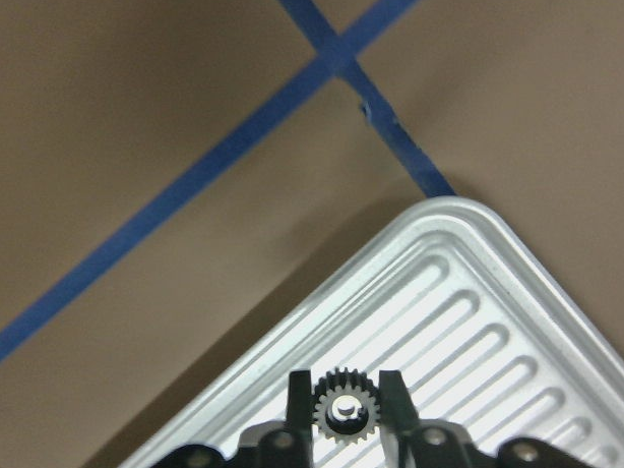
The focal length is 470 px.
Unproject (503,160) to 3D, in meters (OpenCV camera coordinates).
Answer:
(0.076, -0.029, 0.189)

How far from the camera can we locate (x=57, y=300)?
7.91 inches

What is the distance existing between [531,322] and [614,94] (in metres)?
0.097

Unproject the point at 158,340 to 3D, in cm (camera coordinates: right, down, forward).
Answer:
(-6.6, 4.6, 20.4)

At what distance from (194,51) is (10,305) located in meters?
0.133

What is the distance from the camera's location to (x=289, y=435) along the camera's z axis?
0.114 metres

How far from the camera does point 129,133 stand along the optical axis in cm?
18.7

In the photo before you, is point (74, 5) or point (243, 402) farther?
point (243, 402)

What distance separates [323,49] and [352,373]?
119mm

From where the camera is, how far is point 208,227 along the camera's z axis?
0.637 ft

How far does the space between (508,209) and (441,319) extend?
53mm

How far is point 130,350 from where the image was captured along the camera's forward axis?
20.5cm

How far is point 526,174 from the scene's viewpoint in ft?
0.622

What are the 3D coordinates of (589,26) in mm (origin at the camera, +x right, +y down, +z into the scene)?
(106, -79, 178)

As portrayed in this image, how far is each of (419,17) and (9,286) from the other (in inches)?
7.86

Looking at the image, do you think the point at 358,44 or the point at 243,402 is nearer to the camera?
the point at 358,44

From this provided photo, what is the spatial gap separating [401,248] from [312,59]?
0.083 meters

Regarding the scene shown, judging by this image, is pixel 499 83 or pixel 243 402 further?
pixel 243 402

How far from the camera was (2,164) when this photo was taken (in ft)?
0.623

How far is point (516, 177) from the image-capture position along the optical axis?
190 millimetres

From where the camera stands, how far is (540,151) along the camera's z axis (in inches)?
7.39
